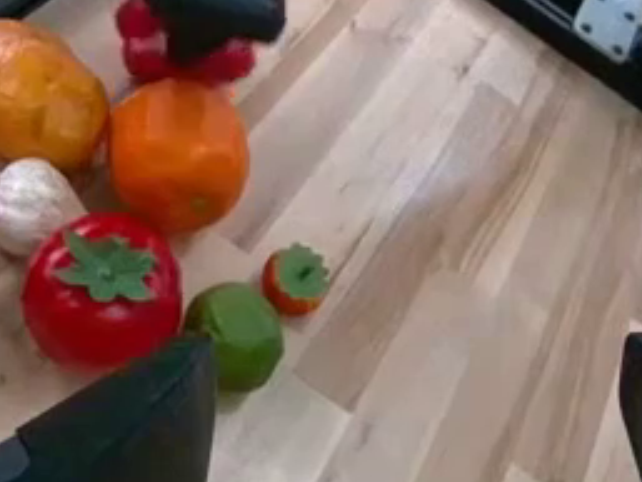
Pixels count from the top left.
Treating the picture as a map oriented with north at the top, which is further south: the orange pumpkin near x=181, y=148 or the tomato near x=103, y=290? The tomato.
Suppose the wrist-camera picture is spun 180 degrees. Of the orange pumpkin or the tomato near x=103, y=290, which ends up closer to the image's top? The tomato.
